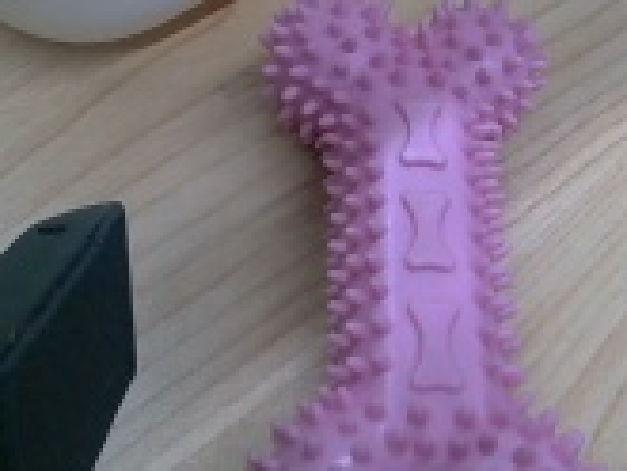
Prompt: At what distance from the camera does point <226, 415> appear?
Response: 156 millimetres.

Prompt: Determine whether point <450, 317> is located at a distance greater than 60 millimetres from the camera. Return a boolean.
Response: True

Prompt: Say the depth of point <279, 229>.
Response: 173 millimetres.

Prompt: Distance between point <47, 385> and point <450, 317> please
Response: 75 millimetres.

